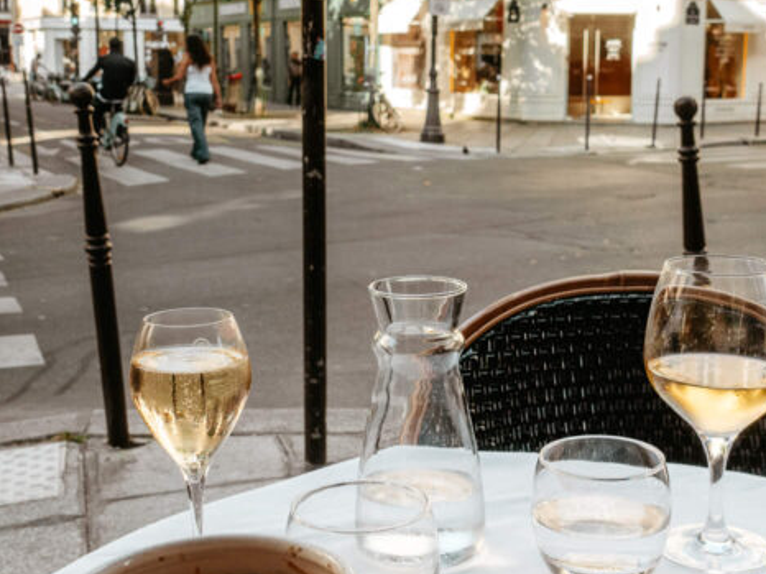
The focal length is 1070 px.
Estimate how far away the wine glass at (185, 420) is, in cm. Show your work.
Opposite edges: (198, 308), (198, 535)
Physical size ≈ 25.3 cm
Size in the image = 535 − 308 = 227 px
Distance = focal length × physical size / size in the image = 1070 × 25.3 / 227 = 119.3 cm
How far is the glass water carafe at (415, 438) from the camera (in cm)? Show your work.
Opposite edges: (421, 279), (444, 565)
Physical size ≈ 29.2 cm
Size in the image = √((444 − 421)² + (565 − 279)²) = 287 px
Distance = focal length × physical size / size in the image = 1070 × 29.2 / 287 = 108.9 cm
